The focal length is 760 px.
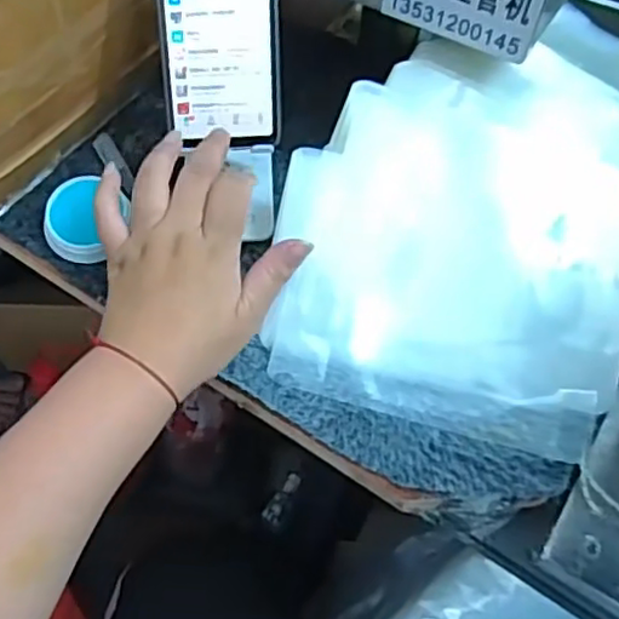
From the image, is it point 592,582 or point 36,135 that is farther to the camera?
point 36,135

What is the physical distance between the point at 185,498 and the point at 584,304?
0.657 m

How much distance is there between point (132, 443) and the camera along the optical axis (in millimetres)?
421

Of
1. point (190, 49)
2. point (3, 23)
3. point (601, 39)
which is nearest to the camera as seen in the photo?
point (3, 23)

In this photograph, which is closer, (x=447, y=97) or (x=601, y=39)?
(x=447, y=97)

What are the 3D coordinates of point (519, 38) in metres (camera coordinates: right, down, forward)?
(0.131, -0.172, 0.483)

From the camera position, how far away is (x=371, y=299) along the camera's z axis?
1.628 ft

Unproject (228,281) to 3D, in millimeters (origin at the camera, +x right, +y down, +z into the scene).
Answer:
(-48, -17, 444)

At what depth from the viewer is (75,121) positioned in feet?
1.771

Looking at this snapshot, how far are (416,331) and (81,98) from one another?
28.7 cm

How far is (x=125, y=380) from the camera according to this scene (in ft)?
1.362

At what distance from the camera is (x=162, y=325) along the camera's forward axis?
435 millimetres

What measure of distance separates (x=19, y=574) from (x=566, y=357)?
0.329m

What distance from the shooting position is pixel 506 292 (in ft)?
1.637

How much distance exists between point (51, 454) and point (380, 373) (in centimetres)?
20.5

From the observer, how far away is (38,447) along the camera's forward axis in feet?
1.285

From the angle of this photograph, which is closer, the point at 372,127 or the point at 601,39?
the point at 372,127

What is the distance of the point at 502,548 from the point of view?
0.460m

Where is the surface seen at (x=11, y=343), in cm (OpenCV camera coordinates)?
(-41.0, 4.8, 101.4)

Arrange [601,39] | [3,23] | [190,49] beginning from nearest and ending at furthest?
1. [3,23]
2. [190,49]
3. [601,39]

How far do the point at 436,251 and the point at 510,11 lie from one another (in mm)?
156

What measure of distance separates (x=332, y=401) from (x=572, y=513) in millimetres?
140

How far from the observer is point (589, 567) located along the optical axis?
44.3 centimetres
